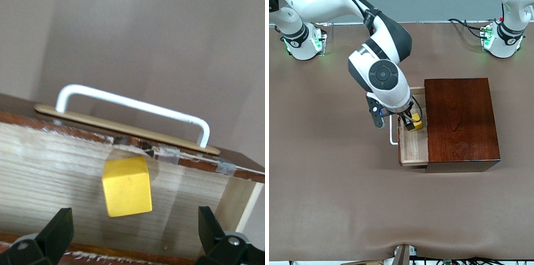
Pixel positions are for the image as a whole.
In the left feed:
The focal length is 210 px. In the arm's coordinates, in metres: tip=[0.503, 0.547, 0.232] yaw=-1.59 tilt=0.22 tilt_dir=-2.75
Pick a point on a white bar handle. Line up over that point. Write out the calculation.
White bar handle: at (133, 104)
Going straight down, the gripper lands at: (134, 174)
Offset right in the image ≈ 0.003 m
Offset up in the image ≈ 0.068 m
Image right, in the arm's axes = (cos(yaw), sin(yaw)) = (cos(-1.59), sin(-1.59)) = (-0.019, -1.000)
Image up, in the arm's axes = (-sin(yaw), cos(yaw)) = (1.000, -0.019)
Move = offset right · image right + offset up · image up = 0.003 · (-0.019, -1.000) + 0.068 · (1.000, -0.019) = (0.068, -0.004) m
Target = tip + move = (0.503, 0.547) + (0.068, -0.004) = (0.571, 0.543) m
Length of the move = √(0.068² + (-0.004)²) = 0.068 m
Lined up already (within 0.02 m)? 0.068 ≥ 0.02, so no
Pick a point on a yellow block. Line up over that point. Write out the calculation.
Yellow block: at (127, 186)
Going straight down, the gripper lands at: (134, 174)
Offset right in the image ≈ -0.007 m
Offset up in the image ≈ -0.012 m
Image right, in the arm's axes = (cos(yaw), sin(yaw)) = (cos(-1.59), sin(-1.59)) = (-0.019, -1.000)
Image up, in the arm's axes = (-sin(yaw), cos(yaw)) = (1.000, -0.019)
Move = offset right · image right + offset up · image up = -0.007 · (-0.019, -1.000) + (-0.012) · (1.000, -0.019) = (-0.012, 0.007) m
Target = tip + move = (0.503, 0.547) + (-0.012, 0.007) = (0.491, 0.554) m
Length of the move = √((-0.012)² + 0.007²) = 0.014 m
Lined up already (within 0.02 m)? 0.014 < 0.02, so yes
